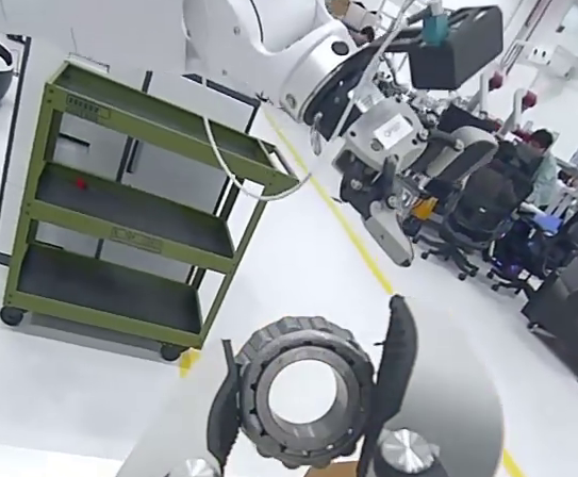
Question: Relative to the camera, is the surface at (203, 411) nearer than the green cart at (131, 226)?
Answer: Yes.

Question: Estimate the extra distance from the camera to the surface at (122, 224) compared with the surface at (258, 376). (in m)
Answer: The surface at (122, 224) is 1.39 m farther back.

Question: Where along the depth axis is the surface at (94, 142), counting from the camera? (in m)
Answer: It's about 1.70 m away.

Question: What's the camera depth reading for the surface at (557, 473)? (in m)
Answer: 2.09 m or so.

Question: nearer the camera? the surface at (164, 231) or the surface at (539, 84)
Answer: The closer one is the surface at (164, 231).

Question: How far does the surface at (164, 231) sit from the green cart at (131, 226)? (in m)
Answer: Roughly 0.10 m in a straight line.

